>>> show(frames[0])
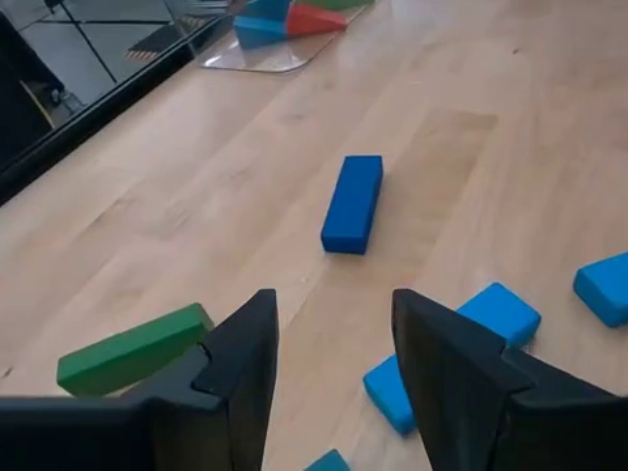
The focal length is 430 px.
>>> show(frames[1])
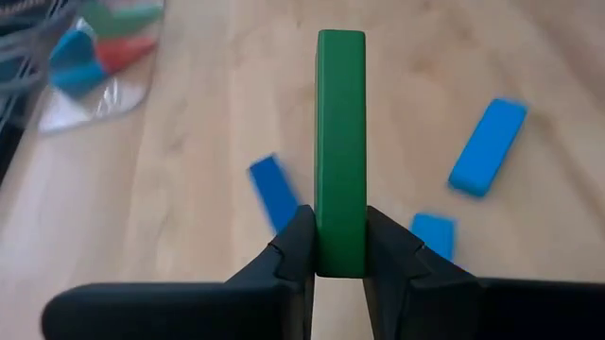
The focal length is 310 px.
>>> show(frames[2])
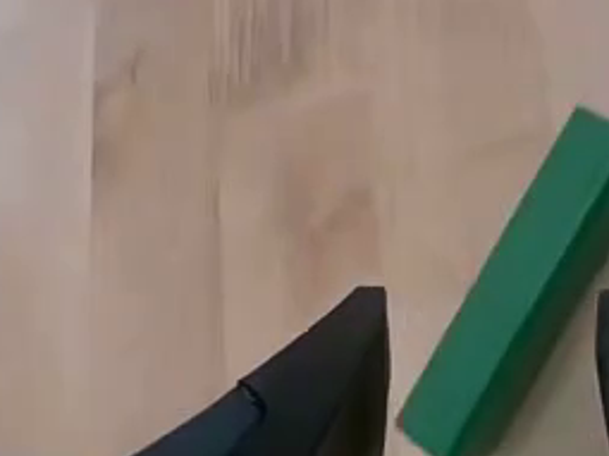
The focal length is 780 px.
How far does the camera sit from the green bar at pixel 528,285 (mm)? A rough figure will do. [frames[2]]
146 millimeters
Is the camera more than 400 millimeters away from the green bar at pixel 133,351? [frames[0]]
nope
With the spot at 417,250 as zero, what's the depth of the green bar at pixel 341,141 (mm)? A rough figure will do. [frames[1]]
21 millimeters
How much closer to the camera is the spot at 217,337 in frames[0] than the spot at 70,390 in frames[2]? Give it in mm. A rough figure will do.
161 millimeters
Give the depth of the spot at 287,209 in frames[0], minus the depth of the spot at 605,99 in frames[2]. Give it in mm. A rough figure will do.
110 millimeters
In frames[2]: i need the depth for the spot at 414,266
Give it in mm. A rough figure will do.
185 millimeters
